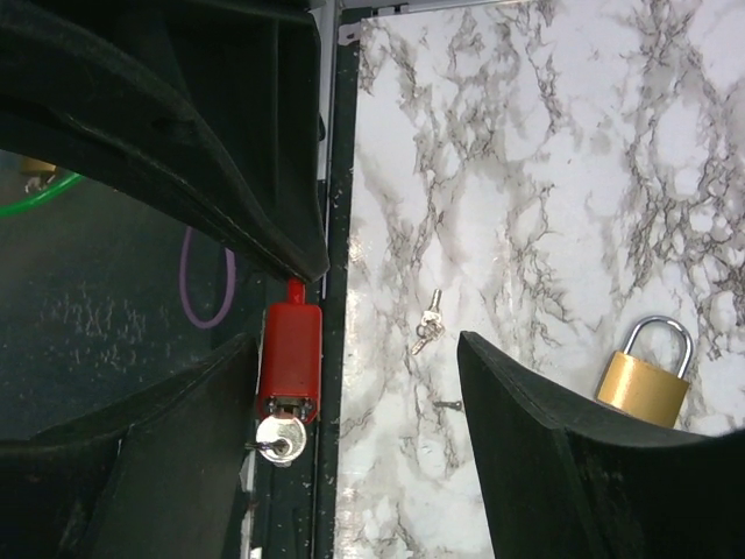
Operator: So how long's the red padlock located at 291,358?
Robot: roughly 4.2 cm
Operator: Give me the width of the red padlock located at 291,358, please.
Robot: roughly 1.7 cm
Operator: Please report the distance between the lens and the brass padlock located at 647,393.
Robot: roughly 40.6 cm
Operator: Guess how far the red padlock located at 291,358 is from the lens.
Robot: roughly 13.5 cm
